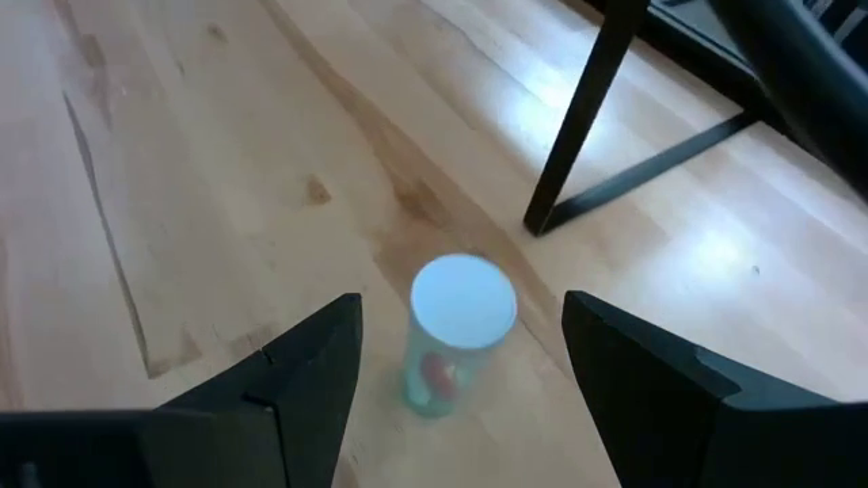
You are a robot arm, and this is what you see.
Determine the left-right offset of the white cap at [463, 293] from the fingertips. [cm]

left by 0.3 centimeters

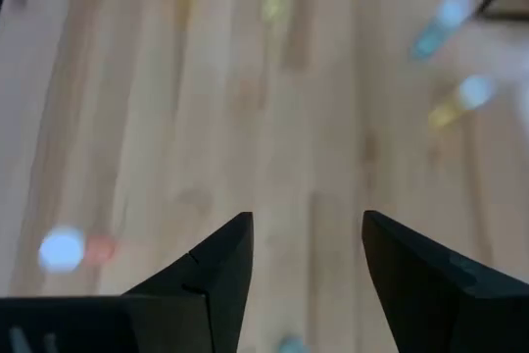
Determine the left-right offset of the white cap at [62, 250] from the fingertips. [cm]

left by 16.1 centimeters

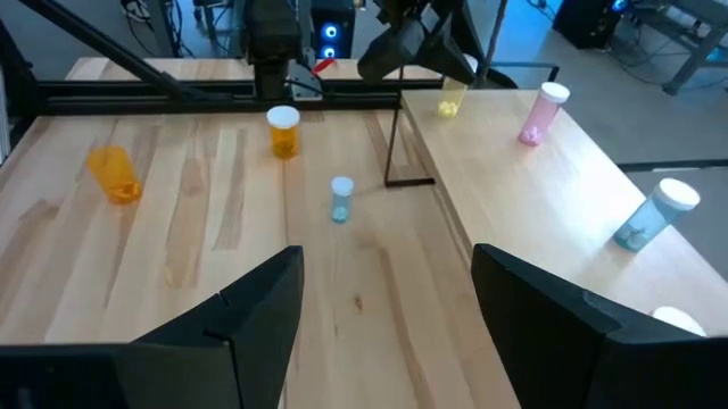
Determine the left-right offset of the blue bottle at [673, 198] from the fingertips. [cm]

right by 21.3 centimeters

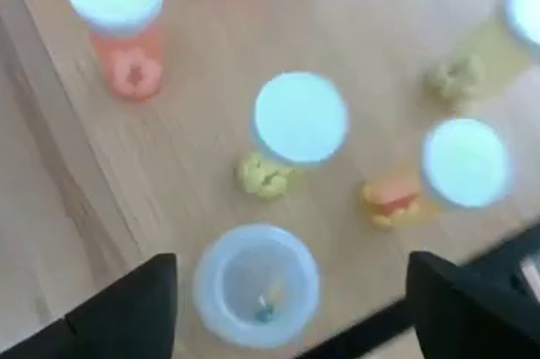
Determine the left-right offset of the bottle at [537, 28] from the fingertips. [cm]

right by 7.8 centimeters

